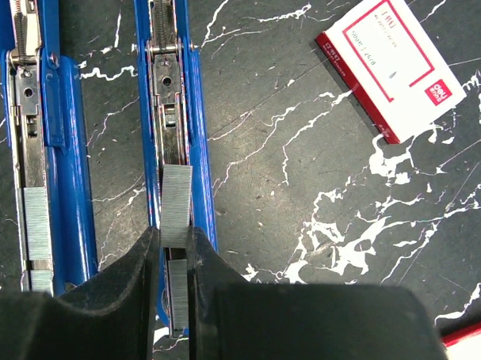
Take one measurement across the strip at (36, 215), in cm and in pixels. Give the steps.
Actual span ≈ 3.5 cm
Edge pixels: (34, 187), (40, 259)
Span in pixels = √((40 − 34)² + (259 − 187)²) = 72 px
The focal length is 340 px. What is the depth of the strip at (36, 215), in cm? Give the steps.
Depth = focal length × actual span / span in pixels = 340 × 3.5 / 72 = 16.5 cm
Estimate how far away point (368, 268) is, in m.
0.189
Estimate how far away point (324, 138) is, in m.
0.182
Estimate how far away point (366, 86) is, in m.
0.168
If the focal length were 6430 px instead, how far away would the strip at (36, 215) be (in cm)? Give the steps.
Depth = focal length × actual span / span in pixels = 6430 × 3.5 / 72 = 312.6 cm
